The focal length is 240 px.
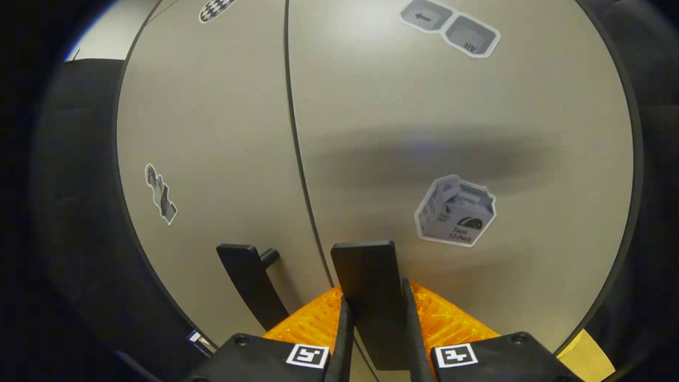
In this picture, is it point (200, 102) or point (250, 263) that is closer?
point (250, 263)

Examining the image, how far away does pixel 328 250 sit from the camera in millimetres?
144

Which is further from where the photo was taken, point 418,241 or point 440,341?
point 418,241

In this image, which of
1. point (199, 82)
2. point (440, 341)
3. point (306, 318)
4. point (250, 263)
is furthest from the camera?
point (199, 82)

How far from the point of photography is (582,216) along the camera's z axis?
0.094m

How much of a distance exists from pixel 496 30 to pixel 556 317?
265mm

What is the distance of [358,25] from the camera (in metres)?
0.106

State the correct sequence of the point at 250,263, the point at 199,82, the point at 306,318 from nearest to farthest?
the point at 306,318 → the point at 250,263 → the point at 199,82

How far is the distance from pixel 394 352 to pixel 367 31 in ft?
0.721

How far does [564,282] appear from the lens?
10.6 centimetres

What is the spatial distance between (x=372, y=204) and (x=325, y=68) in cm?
9.2

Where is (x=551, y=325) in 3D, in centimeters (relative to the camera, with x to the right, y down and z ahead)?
(18.5, 14.7, 11.6)

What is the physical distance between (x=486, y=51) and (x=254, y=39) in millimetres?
147

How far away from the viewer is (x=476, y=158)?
10.9cm

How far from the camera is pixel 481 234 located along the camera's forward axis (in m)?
0.117

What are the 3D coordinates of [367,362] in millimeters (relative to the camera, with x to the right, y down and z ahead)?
(17, 190, 173)

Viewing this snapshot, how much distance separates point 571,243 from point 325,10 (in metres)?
0.243

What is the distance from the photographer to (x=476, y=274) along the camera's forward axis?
12.4cm

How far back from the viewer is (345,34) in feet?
0.360

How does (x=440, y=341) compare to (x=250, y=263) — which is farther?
(x=250, y=263)

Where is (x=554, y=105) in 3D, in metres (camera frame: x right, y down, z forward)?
(0.122, -0.058, 0.086)

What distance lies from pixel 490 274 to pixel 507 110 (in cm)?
11.5

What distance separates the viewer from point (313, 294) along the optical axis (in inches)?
6.21
